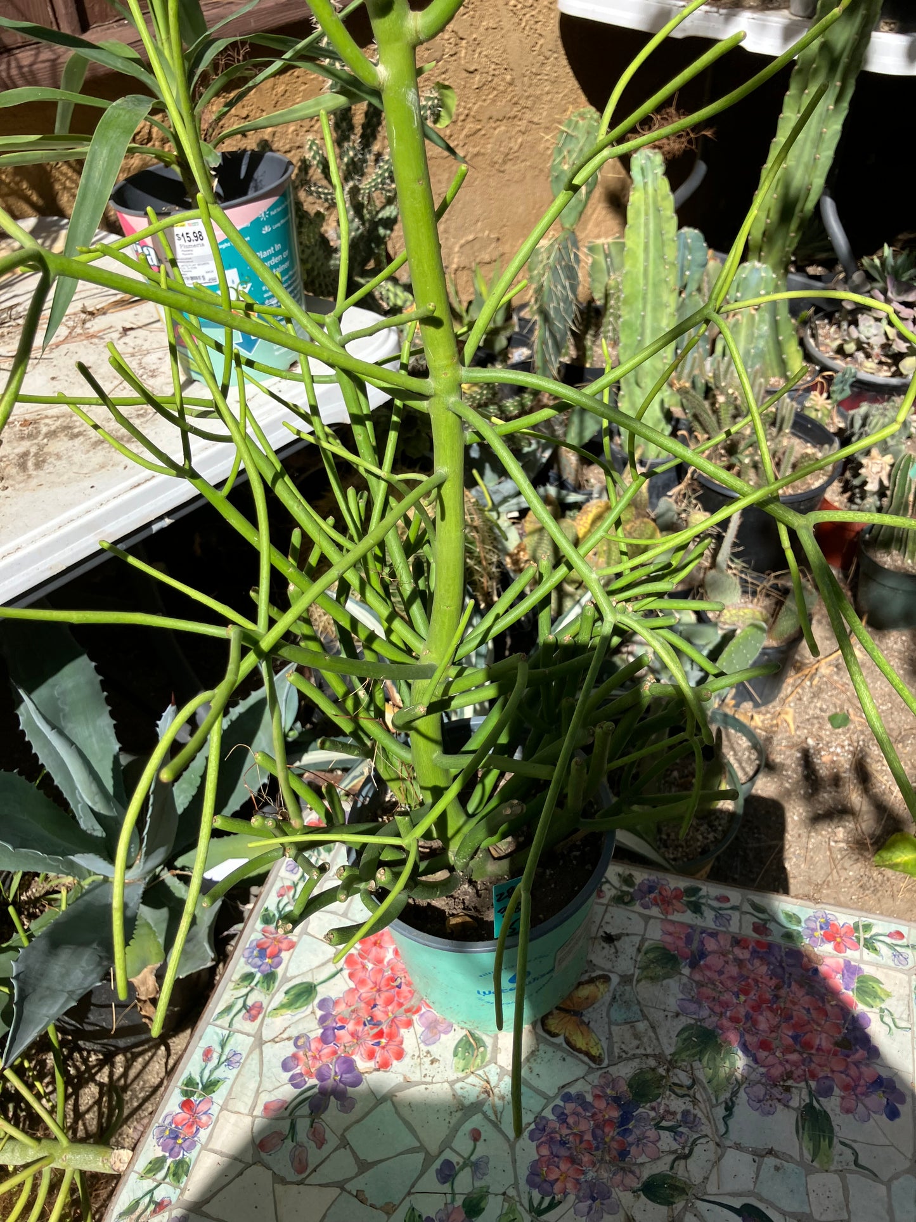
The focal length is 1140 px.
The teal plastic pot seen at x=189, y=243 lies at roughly 45 inches from the camera.
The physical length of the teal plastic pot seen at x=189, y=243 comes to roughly 10 inches.
